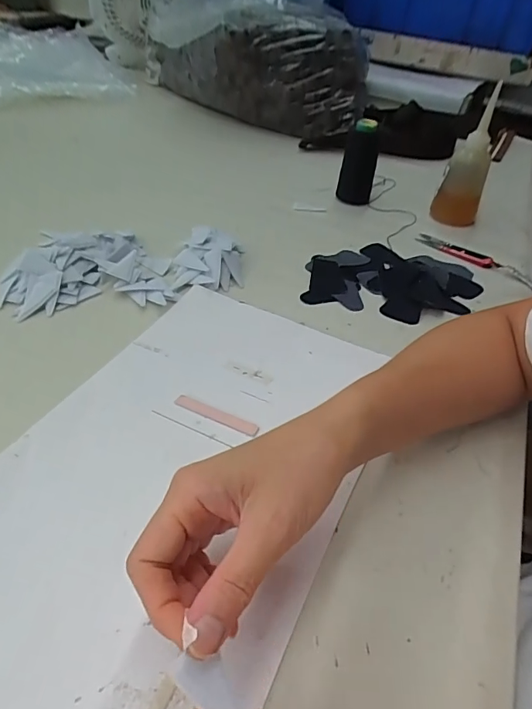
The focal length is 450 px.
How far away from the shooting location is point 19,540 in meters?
0.284

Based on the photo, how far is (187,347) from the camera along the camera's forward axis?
0.423 m

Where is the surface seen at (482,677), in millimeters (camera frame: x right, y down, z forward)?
(116, 174, 244)

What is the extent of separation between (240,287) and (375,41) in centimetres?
123.4

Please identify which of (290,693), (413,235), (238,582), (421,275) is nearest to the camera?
(238,582)

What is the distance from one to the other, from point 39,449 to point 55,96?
0.837 m

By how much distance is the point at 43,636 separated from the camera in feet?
0.810

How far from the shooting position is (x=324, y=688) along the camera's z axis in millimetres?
237

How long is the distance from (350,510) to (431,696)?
10.7 cm

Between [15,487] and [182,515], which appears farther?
[15,487]

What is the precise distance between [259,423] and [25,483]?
17.2cm

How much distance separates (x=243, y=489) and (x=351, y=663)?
120 mm

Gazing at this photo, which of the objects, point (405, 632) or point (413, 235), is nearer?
point (405, 632)

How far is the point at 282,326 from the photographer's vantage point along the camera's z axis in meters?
0.448

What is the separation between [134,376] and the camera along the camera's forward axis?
0.393 m

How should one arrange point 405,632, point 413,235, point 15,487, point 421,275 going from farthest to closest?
point 413,235 > point 421,275 > point 15,487 > point 405,632

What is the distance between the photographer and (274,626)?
0.835 ft

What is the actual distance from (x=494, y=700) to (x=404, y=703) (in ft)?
0.156

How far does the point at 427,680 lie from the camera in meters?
0.242

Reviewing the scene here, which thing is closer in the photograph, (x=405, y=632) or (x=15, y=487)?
(x=405, y=632)

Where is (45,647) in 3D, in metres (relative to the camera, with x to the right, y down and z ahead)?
(-0.118, 0.157, 0.243)

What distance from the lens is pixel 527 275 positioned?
572mm

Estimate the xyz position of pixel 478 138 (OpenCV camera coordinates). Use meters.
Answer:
(0.291, -0.296, 0.621)
